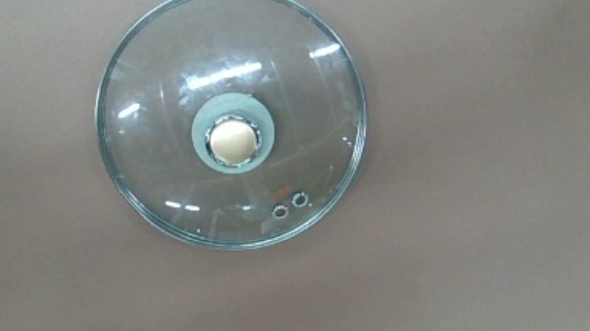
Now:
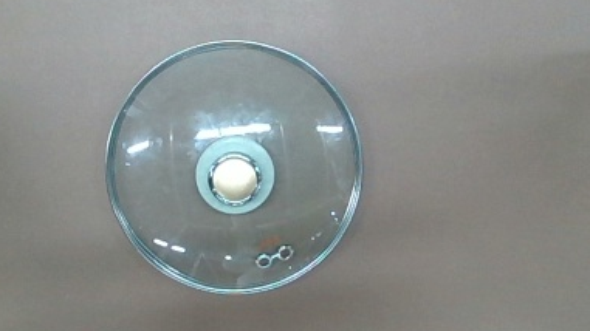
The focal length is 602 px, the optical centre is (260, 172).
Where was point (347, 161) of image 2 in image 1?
[348, 93]
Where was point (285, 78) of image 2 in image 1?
[266, 17]
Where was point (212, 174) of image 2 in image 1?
[209, 138]
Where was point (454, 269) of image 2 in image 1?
[476, 181]
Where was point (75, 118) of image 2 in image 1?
[56, 104]
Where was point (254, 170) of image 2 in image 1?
[251, 128]
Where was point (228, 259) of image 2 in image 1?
[243, 214]
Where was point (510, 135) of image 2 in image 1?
[518, 31]
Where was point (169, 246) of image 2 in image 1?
[182, 213]
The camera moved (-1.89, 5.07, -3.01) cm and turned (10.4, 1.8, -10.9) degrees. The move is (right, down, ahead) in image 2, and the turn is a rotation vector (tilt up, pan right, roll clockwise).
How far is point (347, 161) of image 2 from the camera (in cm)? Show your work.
In image 1: (348, 93)
Lens distortion: small
With the camera's turn undone = (348, 93) rotated by (-10.4, -1.8, 10.9) degrees = (331, 218)
Disparity in y = 218 - 161 = 57 px
Pixels from centre = 218 - 172 = 46 px
Depth = (focal length × move down - pixels from centre × move ahead) / disparity = (602 × 5.07 - 46 × (-3.01)) / 57 = (3052.14 - (-138.46)) / 57 = 3190.6 / 57 = 56.0 cm
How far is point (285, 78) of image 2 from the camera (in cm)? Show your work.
In image 1: (266, 17)
Lens distortion: small
With the camera's turn undone = (266, 17) rotated by (-10.4, -1.8, 10.9) degrees = (265, 131)
Disparity in y = 131 - 78 = 53 px
Pixels from centre = 131 - 172 = -41 px
Depth = (focal length × move down - pixels from centre × move ahead) / disparity = (602 × 5.07 - (-41) × (-3.01)) / 53 = (3052.14 - 123.41) / 53 = 2928.73 / 53 = 55.3 cm
